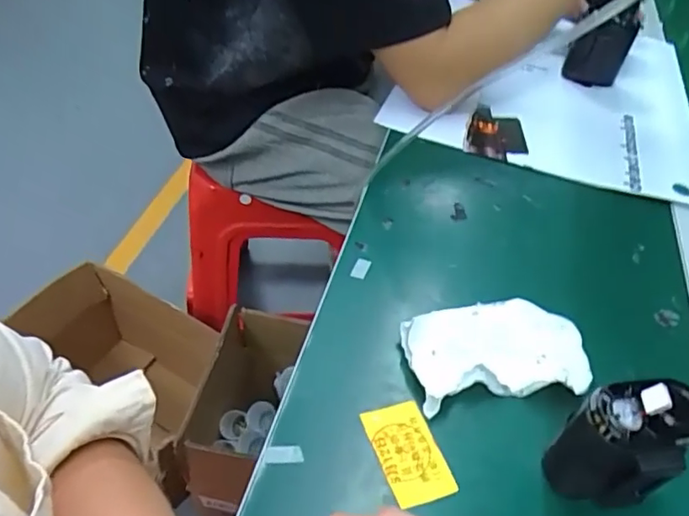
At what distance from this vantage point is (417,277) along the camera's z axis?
1.588 feet

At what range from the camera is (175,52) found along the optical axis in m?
0.787

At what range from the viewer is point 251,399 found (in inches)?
37.83

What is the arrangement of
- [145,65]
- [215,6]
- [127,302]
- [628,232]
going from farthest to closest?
1. [127,302]
2. [145,65]
3. [215,6]
4. [628,232]

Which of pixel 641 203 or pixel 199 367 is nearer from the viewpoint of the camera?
pixel 641 203

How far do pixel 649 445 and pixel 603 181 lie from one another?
1.112 feet

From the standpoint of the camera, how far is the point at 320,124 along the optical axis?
75.2cm

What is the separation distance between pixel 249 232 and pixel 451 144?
0.455 m

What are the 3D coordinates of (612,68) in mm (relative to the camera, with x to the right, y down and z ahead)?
(331, -235, 698)

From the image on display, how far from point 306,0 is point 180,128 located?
28.9 centimetres

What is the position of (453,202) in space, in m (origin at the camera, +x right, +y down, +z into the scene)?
(0.104, -0.052, 0.538)

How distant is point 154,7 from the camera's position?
76.8cm

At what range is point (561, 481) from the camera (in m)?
0.350

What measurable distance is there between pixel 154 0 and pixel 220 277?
46.3 centimetres

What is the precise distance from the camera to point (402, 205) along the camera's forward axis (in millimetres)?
527

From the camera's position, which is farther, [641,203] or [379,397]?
[641,203]

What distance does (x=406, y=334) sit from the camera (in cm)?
41.3

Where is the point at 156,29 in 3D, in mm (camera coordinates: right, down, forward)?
(-257, -313, 781)

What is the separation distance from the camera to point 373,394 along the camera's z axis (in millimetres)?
391

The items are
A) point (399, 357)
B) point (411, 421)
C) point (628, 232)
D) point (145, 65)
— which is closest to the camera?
point (411, 421)

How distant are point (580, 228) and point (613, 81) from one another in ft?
0.943

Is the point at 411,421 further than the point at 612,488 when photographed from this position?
Yes

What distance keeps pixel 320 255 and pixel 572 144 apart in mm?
847
